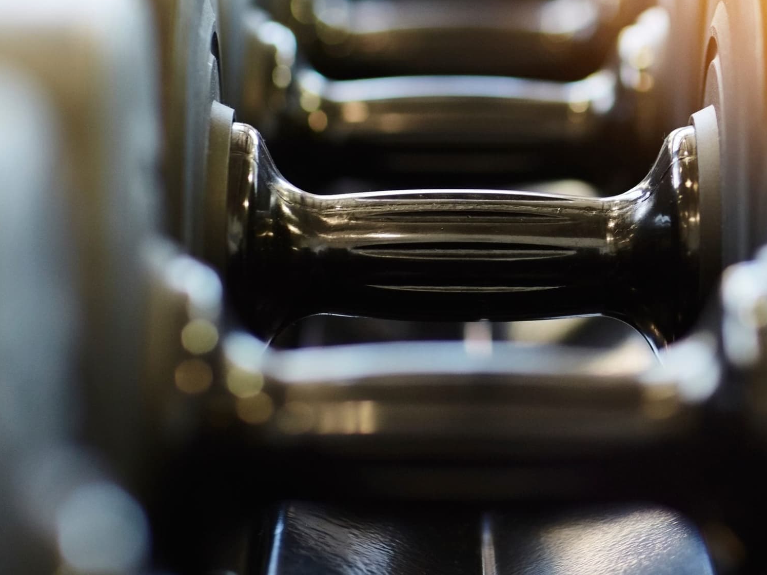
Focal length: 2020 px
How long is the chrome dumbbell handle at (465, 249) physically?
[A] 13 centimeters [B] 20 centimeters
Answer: A
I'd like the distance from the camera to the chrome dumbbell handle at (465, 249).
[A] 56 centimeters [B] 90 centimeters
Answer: A
